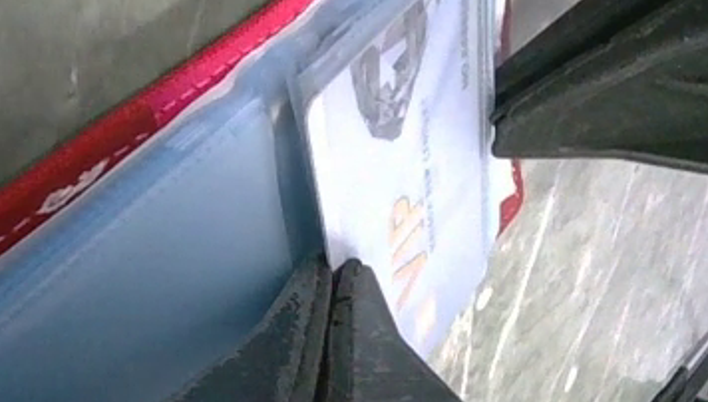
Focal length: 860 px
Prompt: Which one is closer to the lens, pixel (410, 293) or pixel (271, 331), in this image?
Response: pixel (271, 331)

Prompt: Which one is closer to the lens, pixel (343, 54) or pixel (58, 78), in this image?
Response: pixel (58, 78)

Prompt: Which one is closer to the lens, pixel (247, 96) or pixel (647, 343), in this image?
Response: pixel (247, 96)

